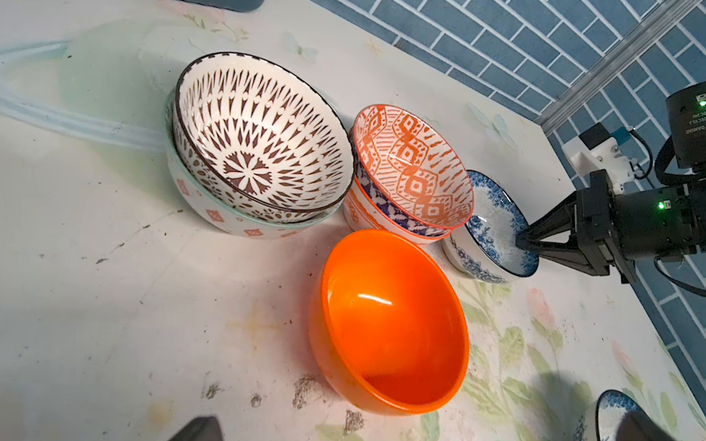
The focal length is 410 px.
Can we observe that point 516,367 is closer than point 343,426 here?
No

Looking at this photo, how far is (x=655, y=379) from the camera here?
507mm

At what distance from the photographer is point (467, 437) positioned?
0.306 meters

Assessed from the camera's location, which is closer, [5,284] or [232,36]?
[5,284]

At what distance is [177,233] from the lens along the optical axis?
27.3 cm

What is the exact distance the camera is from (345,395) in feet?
0.795

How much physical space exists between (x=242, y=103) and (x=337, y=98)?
0.171 m

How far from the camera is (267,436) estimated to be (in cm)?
24.1

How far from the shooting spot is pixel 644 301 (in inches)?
25.96

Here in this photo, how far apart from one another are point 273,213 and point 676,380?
0.638m

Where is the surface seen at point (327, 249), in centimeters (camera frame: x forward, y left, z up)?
(32.8, 1.7, -2.1)

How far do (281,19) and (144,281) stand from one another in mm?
330

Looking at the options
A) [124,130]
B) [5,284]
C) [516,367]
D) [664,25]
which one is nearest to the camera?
[5,284]

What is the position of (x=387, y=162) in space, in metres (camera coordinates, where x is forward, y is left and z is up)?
(0.367, -0.033, 0.049)

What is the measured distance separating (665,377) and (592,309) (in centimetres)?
15.4

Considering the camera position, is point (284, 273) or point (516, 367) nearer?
point (284, 273)

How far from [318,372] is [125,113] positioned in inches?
8.08

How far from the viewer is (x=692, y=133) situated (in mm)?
272

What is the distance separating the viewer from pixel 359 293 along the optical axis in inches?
11.70

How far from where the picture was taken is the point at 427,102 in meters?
0.566

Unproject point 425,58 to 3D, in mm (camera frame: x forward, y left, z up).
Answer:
(682, -129, 263)

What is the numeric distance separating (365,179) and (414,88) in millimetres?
325

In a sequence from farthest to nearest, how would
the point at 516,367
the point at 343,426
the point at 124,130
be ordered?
1. the point at 516,367
2. the point at 124,130
3. the point at 343,426
